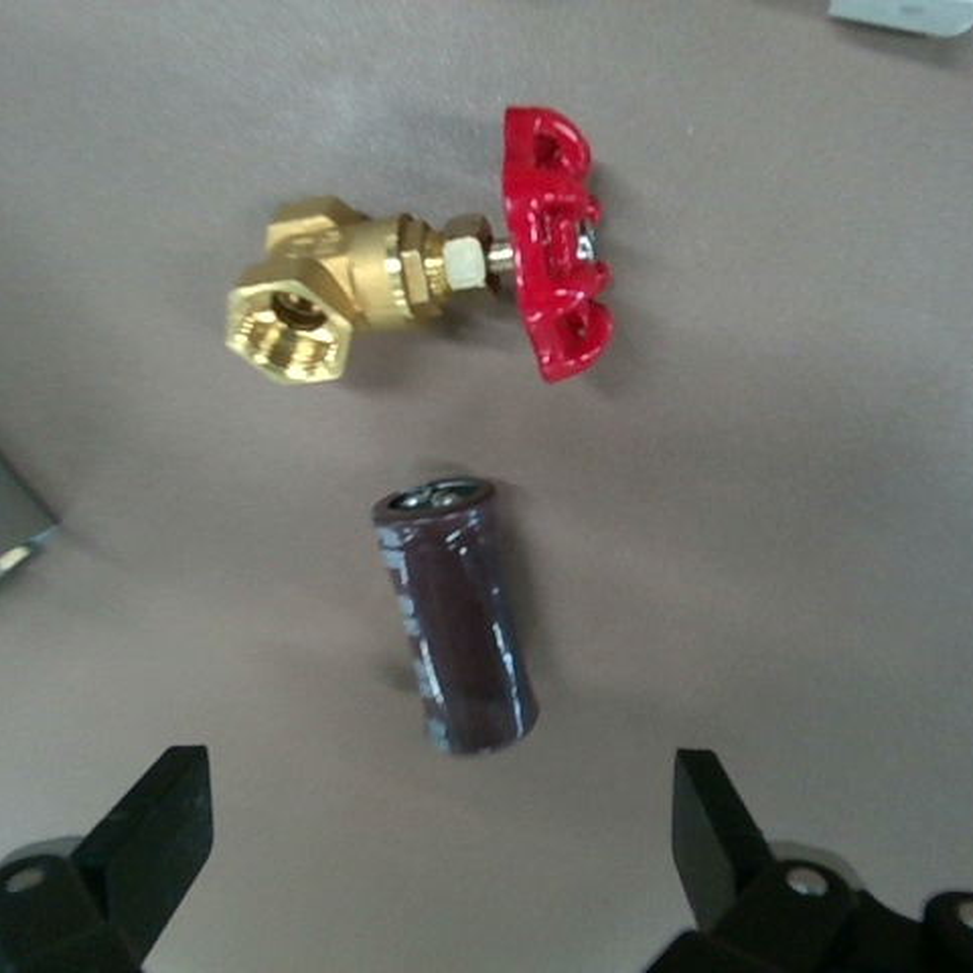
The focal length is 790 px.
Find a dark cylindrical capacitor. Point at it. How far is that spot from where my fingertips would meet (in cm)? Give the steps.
Where the fingertips would meet: pixel (441, 792), depth ≈ 16.4 cm
Dark cylindrical capacitor: pixel (436, 528), depth ≈ 17.5 cm
Forward = object depth - fingertip depth = 17.5 - 16.4 = 1.1 cm
Right of the fingertips ≈ -0.2 cm
Down from the fingertips ≈ -5.5 cm
Straight-line distance = √(forward² + right² + down²) = √(1.1² + (-0.2)² + (-5.5)²) = 5.6 cm
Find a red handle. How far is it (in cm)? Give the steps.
Location: (550, 203)
Opposite edges: (538, 108), (575, 373)
Size in the image = √((575 - 538)² + (373 - 108)²) = 268 px
Physical size ≈ 4.7 cm
Depth = focal length × physical size / size in the image = 790 × 4.7 / 268 = 13.9 cm
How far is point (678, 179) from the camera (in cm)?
17.2
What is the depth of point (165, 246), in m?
0.19
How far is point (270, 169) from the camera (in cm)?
17.9
